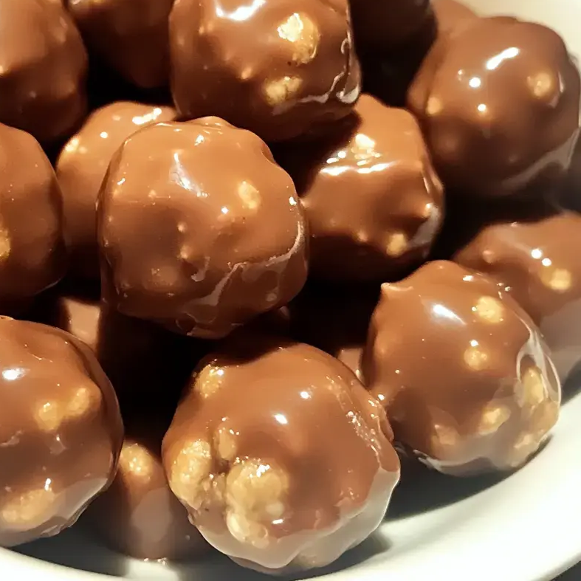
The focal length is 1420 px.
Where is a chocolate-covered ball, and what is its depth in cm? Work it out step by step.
Location: (280, 457)
Edges: (193, 382), (369, 531)
Size in pixels = √((369 − 193)² + (531 − 382)²) = 231 px
Actual size ≈ 3.0 cm
Depth = focal length × actual size / size in pixels = 1420 × 3.0 / 231 = 18.4 cm
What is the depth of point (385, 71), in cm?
23.3
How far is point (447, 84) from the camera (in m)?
0.212
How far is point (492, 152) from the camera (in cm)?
20.9
